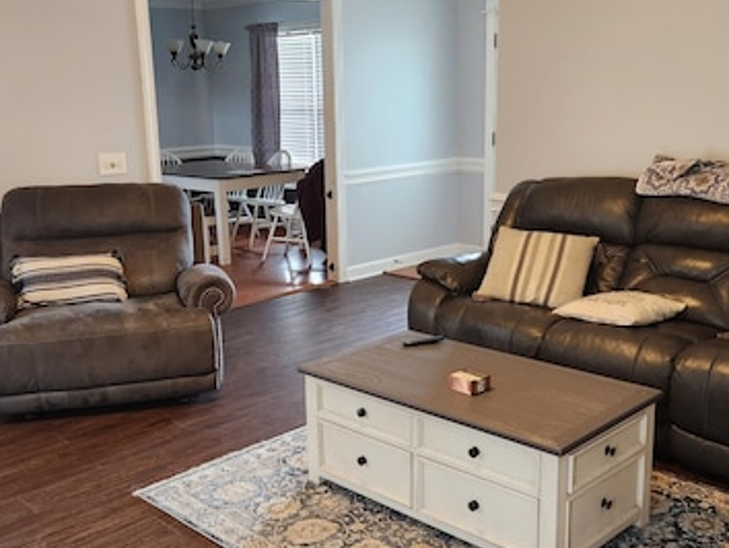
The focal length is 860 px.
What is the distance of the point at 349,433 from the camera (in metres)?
3.02

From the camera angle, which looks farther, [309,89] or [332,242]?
[309,89]

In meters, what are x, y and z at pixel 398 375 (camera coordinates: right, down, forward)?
(0.12, 0.35, 2.98)

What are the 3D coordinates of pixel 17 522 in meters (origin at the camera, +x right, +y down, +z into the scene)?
(-1.23, 0.88, 2.98)

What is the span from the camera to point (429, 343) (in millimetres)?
3334

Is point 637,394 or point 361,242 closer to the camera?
point 637,394

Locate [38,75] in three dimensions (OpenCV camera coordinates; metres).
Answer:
(-1.82, -1.10, 4.74)

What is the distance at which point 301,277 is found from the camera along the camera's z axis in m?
6.89

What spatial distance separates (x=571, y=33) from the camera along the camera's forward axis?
15.3 ft

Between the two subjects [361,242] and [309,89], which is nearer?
[361,242]

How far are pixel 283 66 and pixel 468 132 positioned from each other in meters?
2.70

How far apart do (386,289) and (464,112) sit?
1773 millimetres

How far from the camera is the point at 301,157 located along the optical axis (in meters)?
9.14

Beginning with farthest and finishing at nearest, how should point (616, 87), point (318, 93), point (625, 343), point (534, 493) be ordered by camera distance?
point (318, 93)
point (616, 87)
point (625, 343)
point (534, 493)

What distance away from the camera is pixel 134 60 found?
5.15 metres

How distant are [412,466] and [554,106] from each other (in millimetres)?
2678

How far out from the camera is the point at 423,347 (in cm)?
330

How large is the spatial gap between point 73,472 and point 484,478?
171 cm

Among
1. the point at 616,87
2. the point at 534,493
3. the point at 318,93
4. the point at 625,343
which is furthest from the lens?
the point at 318,93

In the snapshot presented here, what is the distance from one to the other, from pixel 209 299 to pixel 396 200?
9.80 feet

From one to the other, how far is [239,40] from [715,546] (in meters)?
7.92

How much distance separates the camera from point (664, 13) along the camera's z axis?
14.1 ft

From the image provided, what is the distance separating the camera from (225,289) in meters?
4.21
